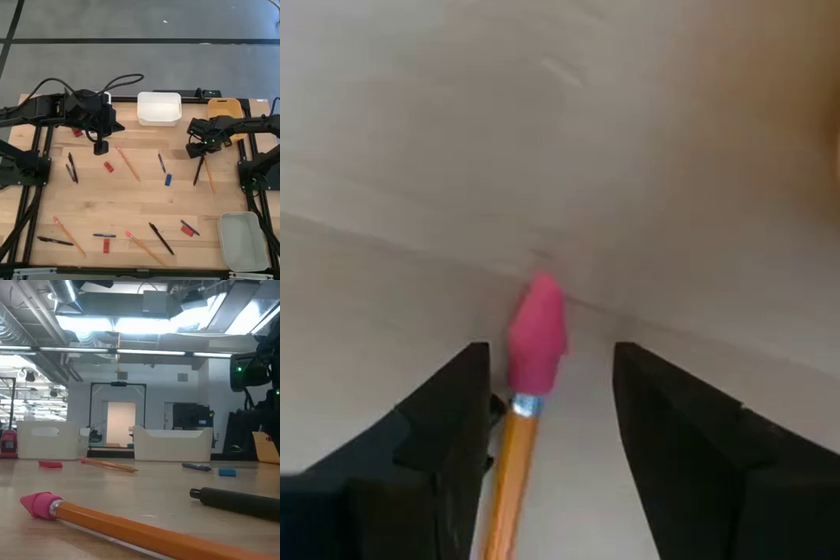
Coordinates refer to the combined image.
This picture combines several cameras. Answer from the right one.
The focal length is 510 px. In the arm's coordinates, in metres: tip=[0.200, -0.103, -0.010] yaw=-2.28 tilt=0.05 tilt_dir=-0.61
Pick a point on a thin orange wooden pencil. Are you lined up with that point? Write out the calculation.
Thin orange wooden pencil: at (520, 436)
Going straight down, the gripper lands at: (565, 360)
Gap right in the picture ≈ -0.010 m
Gap up in the picture ≈ -0.018 m
Picture right, in the arm's axes = (cos(yaw), sin(yaw)) = (cos(-2.28), sin(-2.28)) = (-0.651, -0.759)
Picture up, in the arm's axes = (-sin(yaw), cos(yaw)) = (0.759, -0.651)
Move = gap right · picture right + gap up · picture up = -0.010 · (-0.651, -0.759) + (-0.018) · (0.759, -0.651) = (-0.007, 0.019) m
New position = tip + move = (0.200, -0.103) + (-0.007, 0.019) = (0.193, -0.084) m
Length of the move = √((-0.007)² + 0.019²) = 0.02025 m
Lined up (within 0.02 m)? 0.02025 ≥ 0.02, so no
